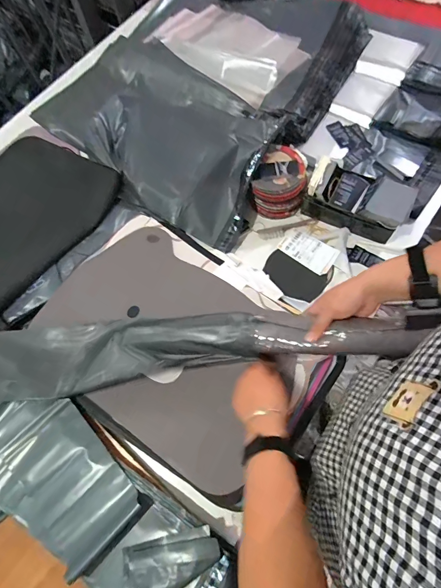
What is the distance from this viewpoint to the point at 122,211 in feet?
3.033

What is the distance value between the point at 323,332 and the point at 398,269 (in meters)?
0.146

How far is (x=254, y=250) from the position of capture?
33.21 inches

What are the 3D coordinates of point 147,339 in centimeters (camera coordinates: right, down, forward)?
(-13.7, 8.6, 63.6)

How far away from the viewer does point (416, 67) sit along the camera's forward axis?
3.194 feet

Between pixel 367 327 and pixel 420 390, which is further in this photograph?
pixel 367 327

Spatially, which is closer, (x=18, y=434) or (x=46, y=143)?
(x=18, y=434)

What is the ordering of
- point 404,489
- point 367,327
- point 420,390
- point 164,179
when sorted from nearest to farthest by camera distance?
1. point 404,489
2. point 420,390
3. point 367,327
4. point 164,179

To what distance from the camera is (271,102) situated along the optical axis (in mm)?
977

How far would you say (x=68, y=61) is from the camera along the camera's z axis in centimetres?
202.6

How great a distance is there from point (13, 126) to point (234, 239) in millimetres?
822

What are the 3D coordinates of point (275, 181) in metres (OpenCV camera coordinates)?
(0.130, -0.265, 0.809)

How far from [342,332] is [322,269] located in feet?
0.917

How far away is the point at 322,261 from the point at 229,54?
2.366 feet

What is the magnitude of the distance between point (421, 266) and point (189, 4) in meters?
1.328

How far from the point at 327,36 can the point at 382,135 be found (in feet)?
1.123

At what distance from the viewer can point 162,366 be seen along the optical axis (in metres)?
0.645

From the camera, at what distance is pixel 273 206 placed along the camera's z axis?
0.841m

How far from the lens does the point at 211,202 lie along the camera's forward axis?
868mm

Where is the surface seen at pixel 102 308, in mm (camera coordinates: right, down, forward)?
(-344, 43, 989)

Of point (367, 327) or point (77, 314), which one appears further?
point (77, 314)

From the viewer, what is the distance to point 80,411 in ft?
2.237

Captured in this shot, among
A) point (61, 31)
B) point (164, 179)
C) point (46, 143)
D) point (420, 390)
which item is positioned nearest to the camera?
point (420, 390)
